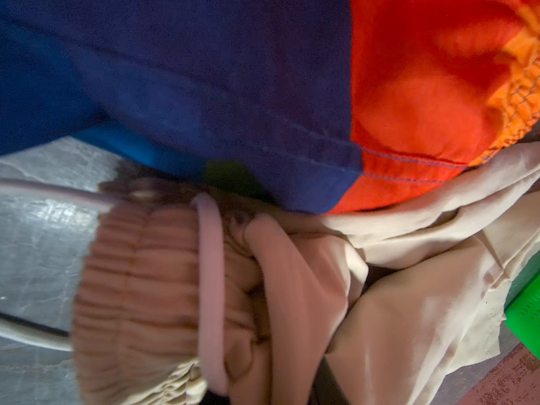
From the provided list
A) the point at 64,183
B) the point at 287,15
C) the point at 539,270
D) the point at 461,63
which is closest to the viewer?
the point at 287,15

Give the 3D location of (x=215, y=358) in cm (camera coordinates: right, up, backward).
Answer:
(-1.5, -3.9, -6.2)

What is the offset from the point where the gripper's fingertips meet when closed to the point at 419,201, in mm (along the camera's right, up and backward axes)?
(63, 50, -2)

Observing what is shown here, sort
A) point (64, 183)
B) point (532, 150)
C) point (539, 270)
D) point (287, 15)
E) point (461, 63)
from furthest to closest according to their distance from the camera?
1. point (539, 270)
2. point (532, 150)
3. point (64, 183)
4. point (461, 63)
5. point (287, 15)

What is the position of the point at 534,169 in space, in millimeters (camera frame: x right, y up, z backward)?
(150, 17, -126)

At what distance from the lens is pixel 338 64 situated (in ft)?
0.203

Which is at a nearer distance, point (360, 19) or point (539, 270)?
point (360, 19)

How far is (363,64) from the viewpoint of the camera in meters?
0.066

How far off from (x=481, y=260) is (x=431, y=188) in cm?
9.6

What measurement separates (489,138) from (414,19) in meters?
0.049

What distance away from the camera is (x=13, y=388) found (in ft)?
0.419

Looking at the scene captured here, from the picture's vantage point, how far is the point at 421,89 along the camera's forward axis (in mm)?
69

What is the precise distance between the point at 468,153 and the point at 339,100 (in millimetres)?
58

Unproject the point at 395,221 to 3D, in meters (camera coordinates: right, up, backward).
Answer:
(0.055, -0.008, -0.098)

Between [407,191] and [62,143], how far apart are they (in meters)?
0.134

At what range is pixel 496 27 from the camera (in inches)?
3.03

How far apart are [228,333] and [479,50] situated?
0.119 metres

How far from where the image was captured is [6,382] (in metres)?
0.125

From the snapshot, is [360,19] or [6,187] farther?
[6,187]

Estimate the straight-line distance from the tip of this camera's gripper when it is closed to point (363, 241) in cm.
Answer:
5.8

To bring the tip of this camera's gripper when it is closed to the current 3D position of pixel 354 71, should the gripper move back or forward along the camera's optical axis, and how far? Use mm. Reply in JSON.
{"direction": "back", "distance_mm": 30}

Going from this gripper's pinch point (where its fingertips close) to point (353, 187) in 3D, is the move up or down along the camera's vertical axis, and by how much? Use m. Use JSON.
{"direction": "up", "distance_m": 0.055}

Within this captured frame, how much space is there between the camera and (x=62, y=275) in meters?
0.111

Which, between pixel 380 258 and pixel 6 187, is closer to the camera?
pixel 6 187

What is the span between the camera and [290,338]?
6.4cm

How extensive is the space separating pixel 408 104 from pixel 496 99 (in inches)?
1.71

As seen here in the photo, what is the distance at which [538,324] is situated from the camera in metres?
0.363
